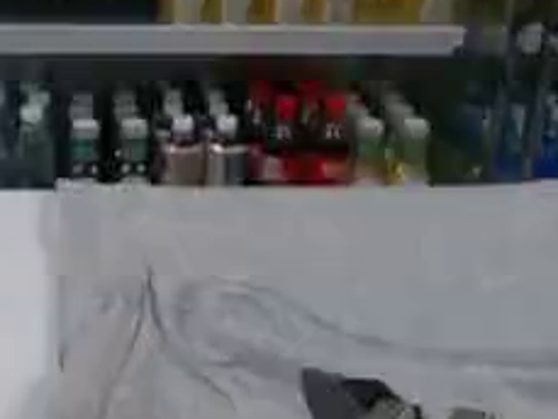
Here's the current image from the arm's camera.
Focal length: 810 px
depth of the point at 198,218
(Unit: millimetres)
414
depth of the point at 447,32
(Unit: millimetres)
1234
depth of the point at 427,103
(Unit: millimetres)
1372
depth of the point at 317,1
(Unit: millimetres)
1194
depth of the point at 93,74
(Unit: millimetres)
1362
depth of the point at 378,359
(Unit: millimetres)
319
